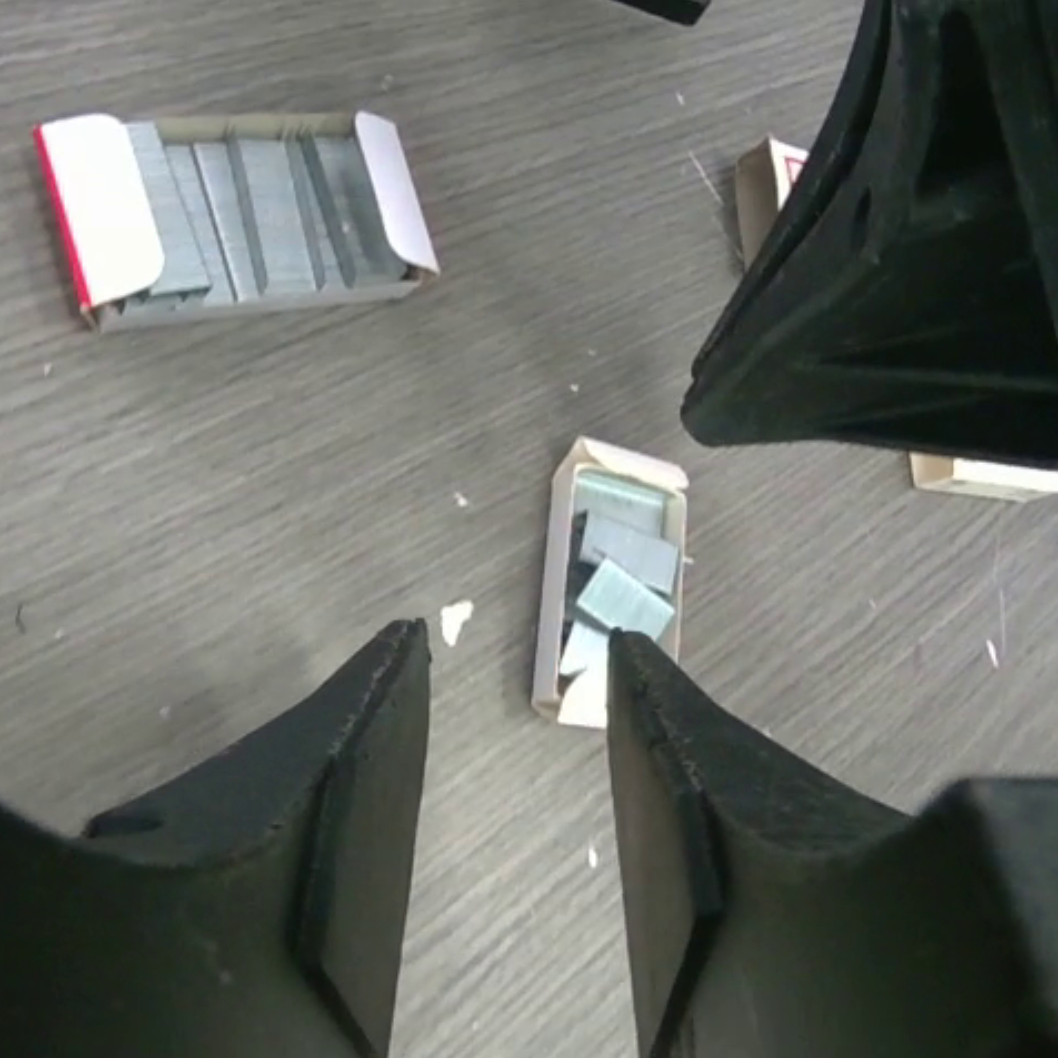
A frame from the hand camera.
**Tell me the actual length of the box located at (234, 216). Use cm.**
about 7.2 cm

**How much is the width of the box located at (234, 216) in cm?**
about 4.1 cm

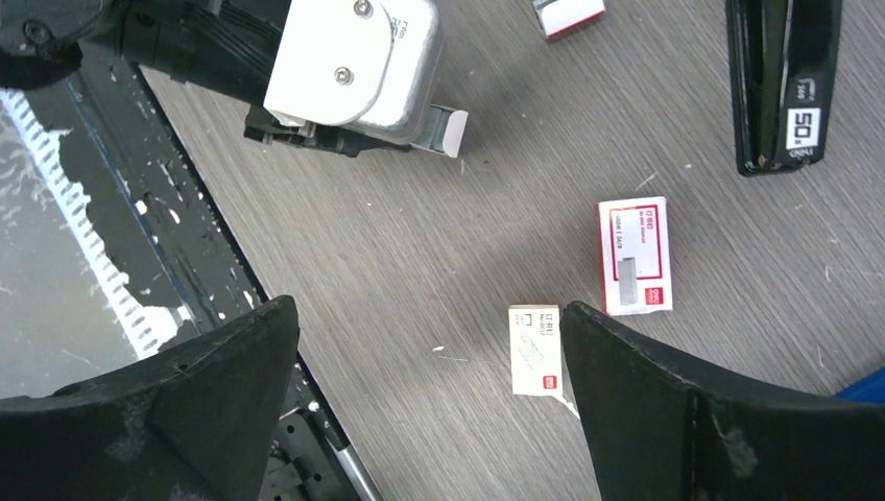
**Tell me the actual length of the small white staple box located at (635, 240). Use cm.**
about 6.6 cm

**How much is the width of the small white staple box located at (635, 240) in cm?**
about 3.7 cm

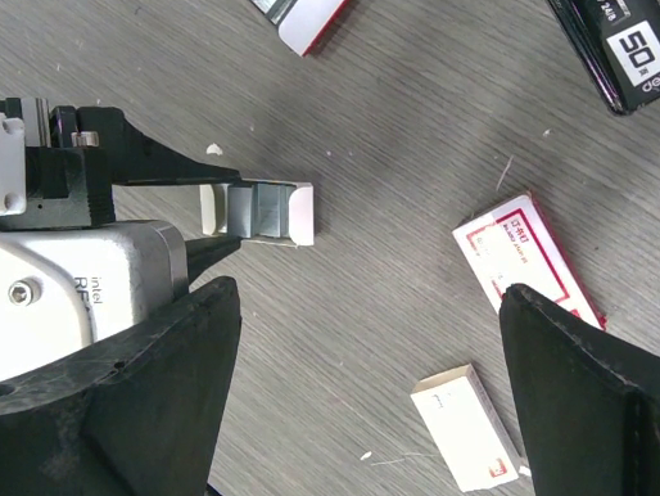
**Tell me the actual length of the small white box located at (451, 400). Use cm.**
about 5.7 cm

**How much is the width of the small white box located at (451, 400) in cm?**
about 3.3 cm

